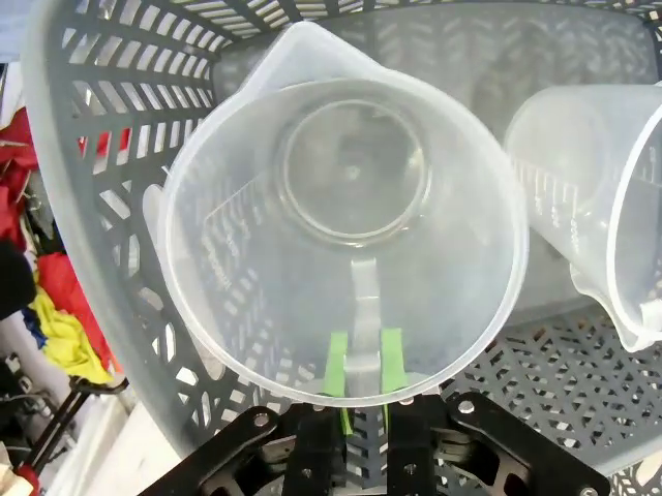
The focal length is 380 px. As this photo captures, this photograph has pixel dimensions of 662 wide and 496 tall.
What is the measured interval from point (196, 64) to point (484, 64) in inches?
5.85

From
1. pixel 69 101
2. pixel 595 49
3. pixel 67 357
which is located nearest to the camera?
pixel 69 101

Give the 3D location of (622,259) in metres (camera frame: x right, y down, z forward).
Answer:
(0.204, 0.004, 0.211)

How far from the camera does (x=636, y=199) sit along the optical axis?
0.193m

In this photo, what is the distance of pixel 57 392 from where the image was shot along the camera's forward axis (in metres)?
1.544

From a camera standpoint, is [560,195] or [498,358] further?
[498,358]

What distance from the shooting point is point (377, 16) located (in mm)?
165

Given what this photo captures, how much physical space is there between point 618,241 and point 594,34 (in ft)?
0.451

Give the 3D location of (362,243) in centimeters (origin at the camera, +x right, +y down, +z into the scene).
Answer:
(1.5, -0.6, 19.6)

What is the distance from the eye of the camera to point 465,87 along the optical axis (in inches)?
6.99

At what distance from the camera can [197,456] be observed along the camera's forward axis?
0.087 m

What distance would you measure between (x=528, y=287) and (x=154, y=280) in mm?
214

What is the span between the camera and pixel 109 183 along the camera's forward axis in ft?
0.328

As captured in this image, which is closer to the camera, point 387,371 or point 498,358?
point 387,371

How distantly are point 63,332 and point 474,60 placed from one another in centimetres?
136.4

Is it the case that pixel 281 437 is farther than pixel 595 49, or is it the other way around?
pixel 595 49

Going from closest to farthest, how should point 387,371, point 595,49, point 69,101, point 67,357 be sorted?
point 69,101 → point 387,371 → point 595,49 → point 67,357

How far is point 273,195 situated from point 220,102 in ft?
0.212

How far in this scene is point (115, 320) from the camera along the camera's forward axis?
97 mm

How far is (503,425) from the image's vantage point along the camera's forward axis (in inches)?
3.44

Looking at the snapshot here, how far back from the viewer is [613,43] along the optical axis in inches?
6.14

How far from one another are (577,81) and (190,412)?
256 millimetres

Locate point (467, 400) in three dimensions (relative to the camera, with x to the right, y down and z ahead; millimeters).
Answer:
(39, 43, 99)
